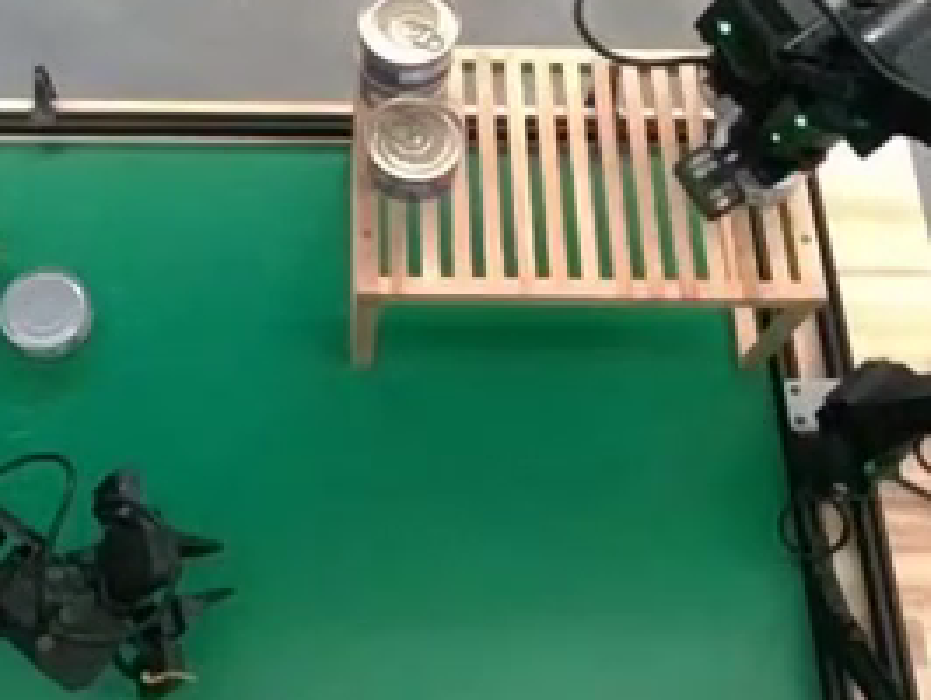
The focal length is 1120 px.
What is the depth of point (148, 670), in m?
0.855
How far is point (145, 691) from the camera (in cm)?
85.9
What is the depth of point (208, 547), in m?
0.946
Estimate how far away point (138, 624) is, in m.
0.883
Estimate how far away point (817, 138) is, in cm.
78.1
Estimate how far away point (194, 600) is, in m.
0.908
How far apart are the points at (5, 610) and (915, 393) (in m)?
0.702
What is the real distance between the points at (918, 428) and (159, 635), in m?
0.615
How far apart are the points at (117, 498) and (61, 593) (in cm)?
13.7
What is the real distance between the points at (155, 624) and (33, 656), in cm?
13.7
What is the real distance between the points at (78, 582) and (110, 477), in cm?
9.8
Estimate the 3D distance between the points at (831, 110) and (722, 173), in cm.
12.4
